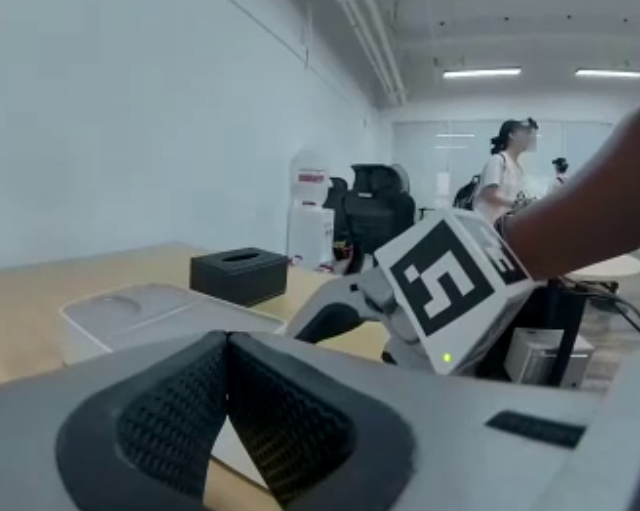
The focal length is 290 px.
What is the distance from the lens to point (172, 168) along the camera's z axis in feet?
3.622

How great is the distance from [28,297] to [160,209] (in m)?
0.721

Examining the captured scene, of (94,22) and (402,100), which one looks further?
(402,100)

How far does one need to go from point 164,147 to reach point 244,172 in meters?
0.621

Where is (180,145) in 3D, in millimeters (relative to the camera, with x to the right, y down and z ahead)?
(-594, -474, 1117)

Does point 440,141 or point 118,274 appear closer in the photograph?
point 118,274

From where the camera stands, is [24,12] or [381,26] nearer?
[24,12]

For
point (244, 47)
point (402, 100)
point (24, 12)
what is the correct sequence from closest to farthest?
point (24, 12)
point (244, 47)
point (402, 100)

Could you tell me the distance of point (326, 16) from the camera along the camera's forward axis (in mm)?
2549

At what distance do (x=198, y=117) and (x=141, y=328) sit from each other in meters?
1.189

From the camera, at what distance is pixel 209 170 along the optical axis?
4.375 ft

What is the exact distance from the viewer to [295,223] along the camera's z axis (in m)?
2.228

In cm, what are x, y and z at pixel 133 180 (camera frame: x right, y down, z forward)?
(-69.1, -26.6, 93.0)

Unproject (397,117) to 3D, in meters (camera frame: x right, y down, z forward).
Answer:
(1.438, -2.302, 4.900)

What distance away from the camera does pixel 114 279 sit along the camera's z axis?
2.075ft

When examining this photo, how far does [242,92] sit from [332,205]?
1207mm

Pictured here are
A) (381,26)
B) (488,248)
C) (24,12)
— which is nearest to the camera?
(488,248)

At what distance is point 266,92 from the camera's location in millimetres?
1700

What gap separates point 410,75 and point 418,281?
5592 millimetres

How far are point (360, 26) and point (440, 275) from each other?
3.201m

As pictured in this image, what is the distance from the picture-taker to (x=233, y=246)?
163.8cm

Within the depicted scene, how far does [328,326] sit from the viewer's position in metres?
0.288

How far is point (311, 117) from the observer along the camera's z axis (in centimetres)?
240.8
